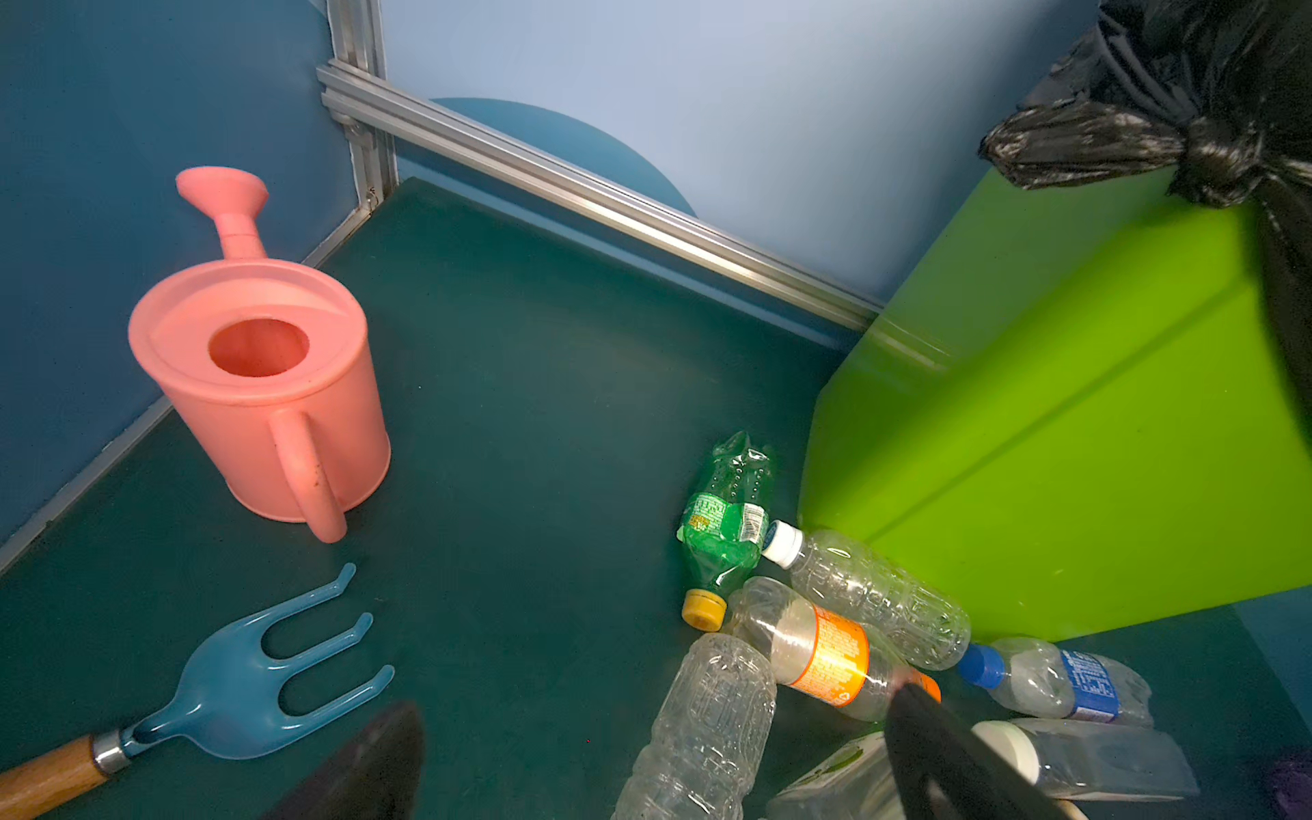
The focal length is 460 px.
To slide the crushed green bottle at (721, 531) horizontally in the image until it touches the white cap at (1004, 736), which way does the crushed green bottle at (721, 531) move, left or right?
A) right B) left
A)

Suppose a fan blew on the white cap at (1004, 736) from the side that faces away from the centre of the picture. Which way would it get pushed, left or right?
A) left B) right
A)

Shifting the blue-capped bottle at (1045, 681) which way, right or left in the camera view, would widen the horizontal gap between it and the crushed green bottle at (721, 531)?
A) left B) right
B)

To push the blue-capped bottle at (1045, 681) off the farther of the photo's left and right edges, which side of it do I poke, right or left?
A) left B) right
B)

